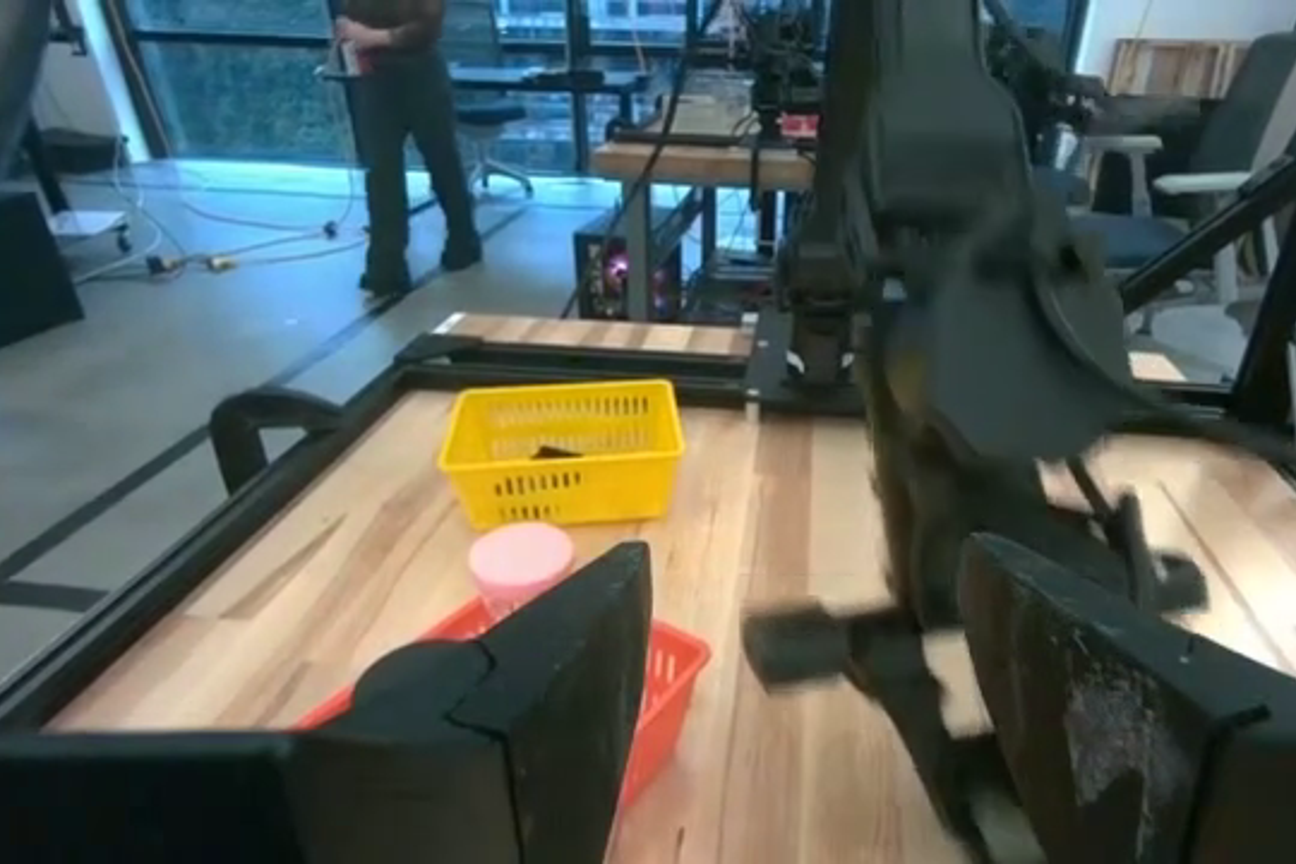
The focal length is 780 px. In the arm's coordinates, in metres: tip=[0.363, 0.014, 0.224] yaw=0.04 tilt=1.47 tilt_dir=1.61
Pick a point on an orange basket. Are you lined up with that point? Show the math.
Orange basket: pixel (678, 651)
Going straight down, the gripper lands: below the image
Gap right in the image ≈ -0.037 m
Gap up in the image ≈ 0.183 m
Image right, in the arm's axes = (cos(yaw), sin(yaw)) = (cos(0.04), sin(0.04)) = (0.999, 0.040)
Image up, in the arm's axes = (-sin(yaw), cos(yaw)) = (-0.040, 0.999)
Move = gap right × image right + gap up × image up = -0.037 × (0.999, 0.040) + 0.183 × (-0.040, 0.999) = (-0.044, 0.181) m
New position = tip + move = (0.363, 0.014) + (-0.044, 0.181) = (0.319, 0.195) m
Distance to move = √((-0.044)² + 0.181²) = 0.186 m
Lined up (within 0.02 m)? 0.186 ≥ 0.02, so no
